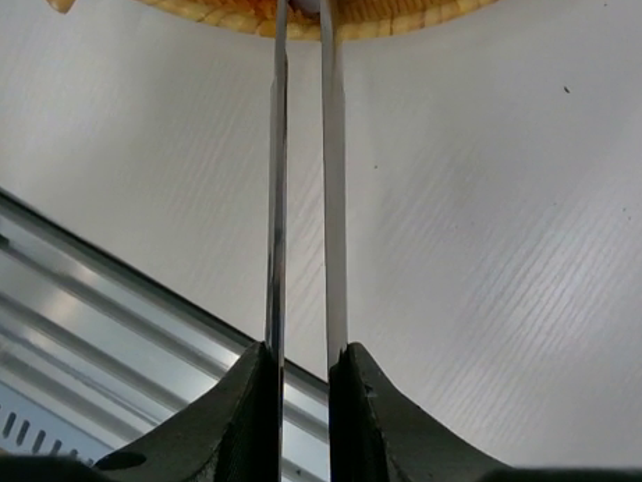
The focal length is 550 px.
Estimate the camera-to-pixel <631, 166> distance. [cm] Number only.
24.0

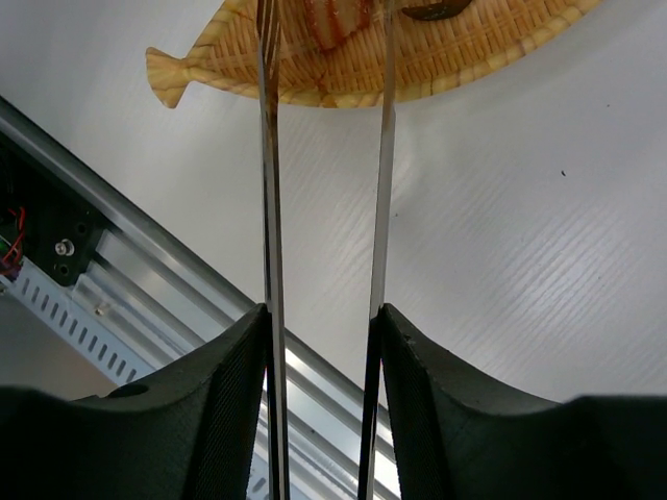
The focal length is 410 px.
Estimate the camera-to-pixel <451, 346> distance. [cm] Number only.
24.5

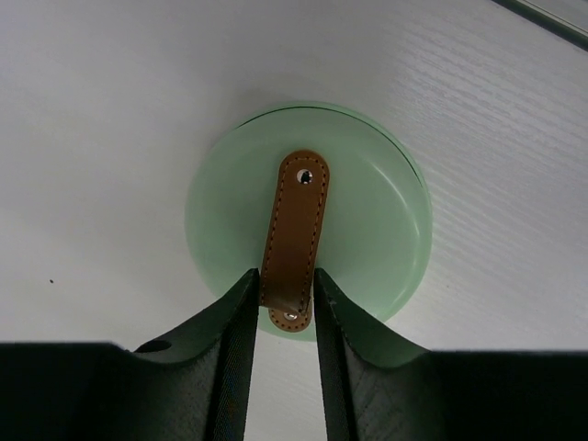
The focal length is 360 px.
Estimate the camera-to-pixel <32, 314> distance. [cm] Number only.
23.0

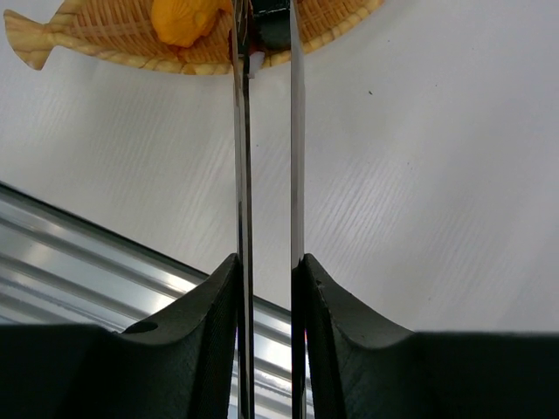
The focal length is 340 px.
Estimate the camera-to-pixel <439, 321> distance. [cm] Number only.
28.3

